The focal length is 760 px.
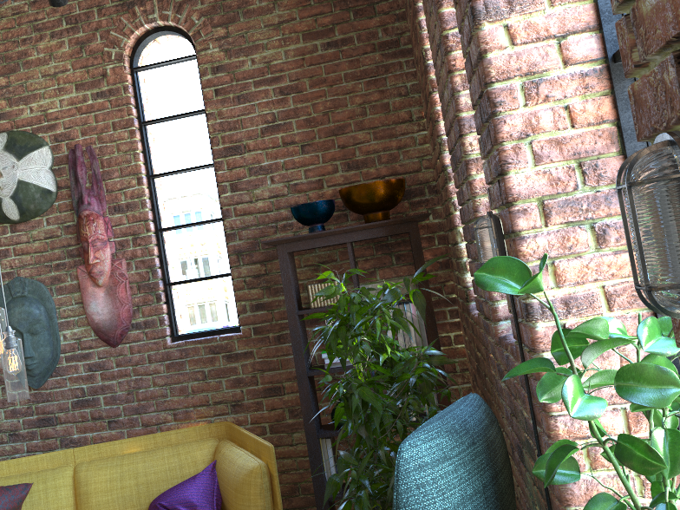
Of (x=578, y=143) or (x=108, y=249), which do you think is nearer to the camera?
(x=578, y=143)

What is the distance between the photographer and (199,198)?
13.9ft

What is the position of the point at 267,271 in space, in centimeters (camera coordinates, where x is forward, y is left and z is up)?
(410, 39, -9)

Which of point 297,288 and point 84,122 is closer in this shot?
point 297,288

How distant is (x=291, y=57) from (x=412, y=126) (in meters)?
0.74

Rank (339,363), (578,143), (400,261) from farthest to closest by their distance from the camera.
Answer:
(400,261)
(339,363)
(578,143)

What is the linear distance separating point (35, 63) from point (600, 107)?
3480 mm

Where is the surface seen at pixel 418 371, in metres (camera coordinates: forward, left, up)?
(2.77, -0.27, -0.41)

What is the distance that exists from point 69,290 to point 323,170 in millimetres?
1575

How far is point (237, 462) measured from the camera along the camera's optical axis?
355 cm

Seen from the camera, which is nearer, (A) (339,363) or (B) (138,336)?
(A) (339,363)

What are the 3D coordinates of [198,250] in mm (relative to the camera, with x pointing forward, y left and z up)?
(4242, 796, 26)

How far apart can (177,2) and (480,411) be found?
9.86ft

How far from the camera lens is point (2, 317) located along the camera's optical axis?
2.69m

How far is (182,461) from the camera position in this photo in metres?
3.88

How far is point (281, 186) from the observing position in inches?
160

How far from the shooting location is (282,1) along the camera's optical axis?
407 cm

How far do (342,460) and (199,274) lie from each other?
5.42ft

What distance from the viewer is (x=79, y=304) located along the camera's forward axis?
4173mm

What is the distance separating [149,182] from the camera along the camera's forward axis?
422 centimetres

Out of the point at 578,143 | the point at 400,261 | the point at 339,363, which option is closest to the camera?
the point at 578,143

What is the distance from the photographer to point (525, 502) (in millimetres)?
2410

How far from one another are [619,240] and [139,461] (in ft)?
9.61
